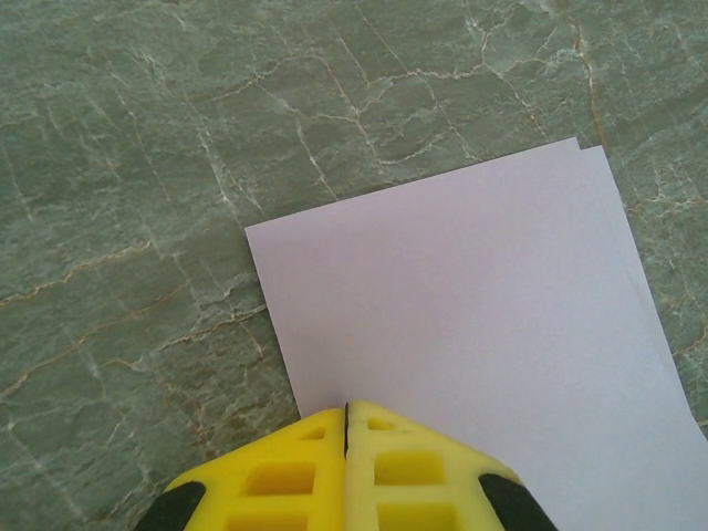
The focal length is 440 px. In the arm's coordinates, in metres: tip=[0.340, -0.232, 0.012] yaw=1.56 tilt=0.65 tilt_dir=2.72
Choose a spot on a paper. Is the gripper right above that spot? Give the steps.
Paper: pixel (472, 299)
Where the gripper would land: (352, 426)
Gap right in the picture ≈ 0.031 m
Gap up in the picture ≈ 0.028 m
Picture right, in the arm's axes = (cos(yaw), sin(yaw)) = (cos(1.56), sin(1.56)) = (0.011, 1.000)
Picture up, in the arm's axes = (-sin(yaw), cos(yaw)) = (-1.000, 0.011)
Move = gap right × picture right + gap up × picture up = 0.031 × (0.011, 1.000) + 0.028 × (-1.000, 0.011) = (-0.028, 0.031) m
Goal = tip + move = (0.340, -0.232) + (-0.028, 0.031) = (0.312, -0.201) m
Distance to move = √((-0.028)² + 0.031²) = 0.042 m
Lined up (within 0.02 m)? 0.042 ≥ 0.02, so no
